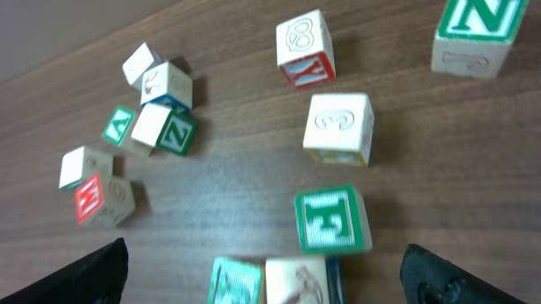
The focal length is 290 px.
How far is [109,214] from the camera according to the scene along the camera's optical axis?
0.714ft

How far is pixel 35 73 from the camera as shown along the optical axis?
403 mm

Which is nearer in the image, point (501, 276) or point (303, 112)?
point (501, 276)

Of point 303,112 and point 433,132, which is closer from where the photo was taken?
point 433,132

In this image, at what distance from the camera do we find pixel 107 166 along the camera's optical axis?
0.835ft

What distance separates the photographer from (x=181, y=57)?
0.27 m

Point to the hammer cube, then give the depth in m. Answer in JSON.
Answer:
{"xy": [295, 284], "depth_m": 0.130}

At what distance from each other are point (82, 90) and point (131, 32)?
0.296 feet

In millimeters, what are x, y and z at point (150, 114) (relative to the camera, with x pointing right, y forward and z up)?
(-91, 213, 29)

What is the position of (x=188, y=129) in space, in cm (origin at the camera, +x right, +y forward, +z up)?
(-6.5, 22.2, 1.8)

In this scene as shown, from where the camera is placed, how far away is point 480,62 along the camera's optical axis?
14.1cm

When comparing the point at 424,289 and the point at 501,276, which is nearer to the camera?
the point at 424,289

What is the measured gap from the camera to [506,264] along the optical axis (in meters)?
0.12

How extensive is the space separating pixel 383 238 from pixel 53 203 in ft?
1.03

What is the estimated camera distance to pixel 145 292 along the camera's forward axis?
0.20 metres

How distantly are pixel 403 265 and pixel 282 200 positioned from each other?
9.2 cm

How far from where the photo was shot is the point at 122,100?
0.943ft

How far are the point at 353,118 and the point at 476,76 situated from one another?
0.236ft
